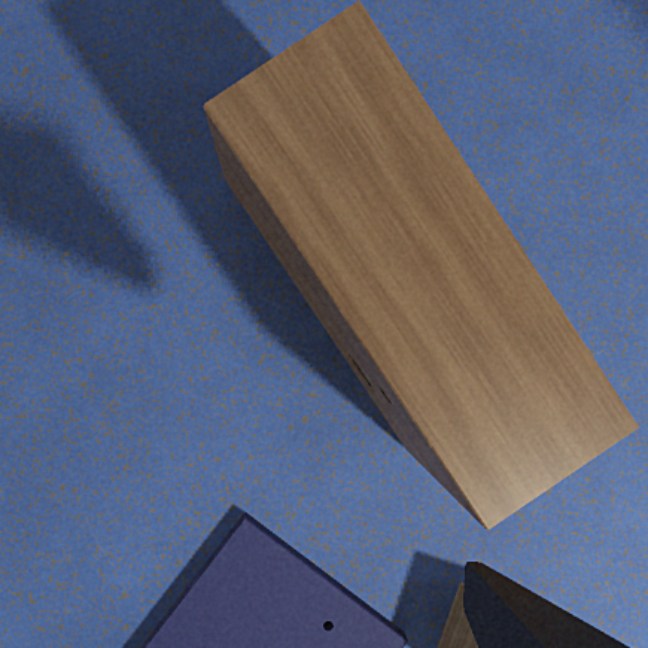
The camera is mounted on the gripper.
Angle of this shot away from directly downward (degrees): 6°
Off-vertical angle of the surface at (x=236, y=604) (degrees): 90°
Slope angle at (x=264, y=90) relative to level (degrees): 0°
